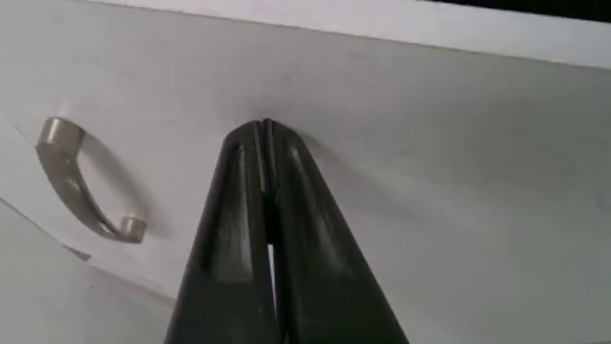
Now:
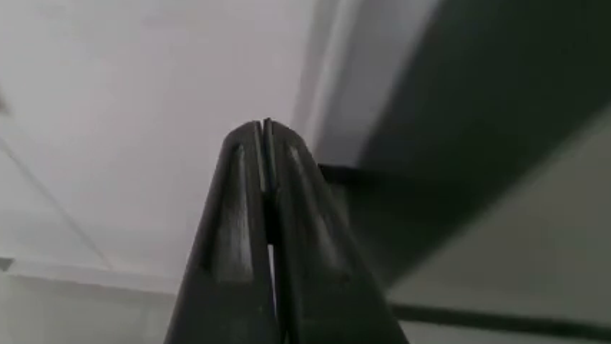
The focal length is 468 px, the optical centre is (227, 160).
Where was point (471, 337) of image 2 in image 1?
out of view
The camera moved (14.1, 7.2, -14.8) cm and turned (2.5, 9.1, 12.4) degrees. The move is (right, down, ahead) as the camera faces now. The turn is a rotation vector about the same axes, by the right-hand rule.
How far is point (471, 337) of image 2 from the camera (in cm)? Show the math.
In image 1: out of view, so can't triangulate
Depth ≈ 96.7 cm
